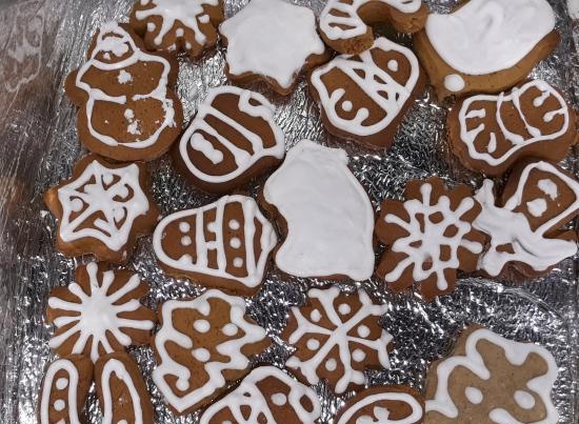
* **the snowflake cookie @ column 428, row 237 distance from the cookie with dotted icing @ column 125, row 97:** 17 cm
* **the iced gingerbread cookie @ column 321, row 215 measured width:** 5 cm
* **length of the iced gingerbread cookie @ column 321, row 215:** 7 cm
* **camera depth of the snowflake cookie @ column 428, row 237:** 49 cm
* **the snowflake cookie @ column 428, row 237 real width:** 6 cm
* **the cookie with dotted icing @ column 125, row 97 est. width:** 5 cm
